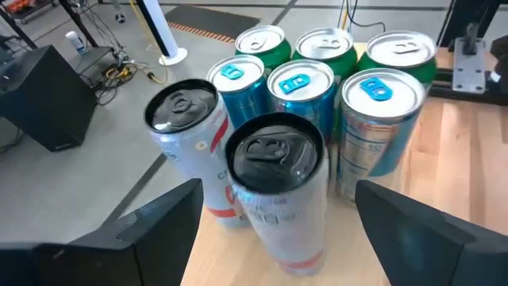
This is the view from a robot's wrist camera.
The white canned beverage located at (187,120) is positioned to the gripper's left.
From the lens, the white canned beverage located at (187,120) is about 168 millimeters away.
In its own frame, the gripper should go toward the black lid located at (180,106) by 62 millimeters left and 20 millimeters up.
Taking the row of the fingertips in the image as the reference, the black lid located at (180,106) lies above it.
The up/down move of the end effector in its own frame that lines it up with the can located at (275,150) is 4 millimeters up.
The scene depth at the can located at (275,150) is 143 millimeters.
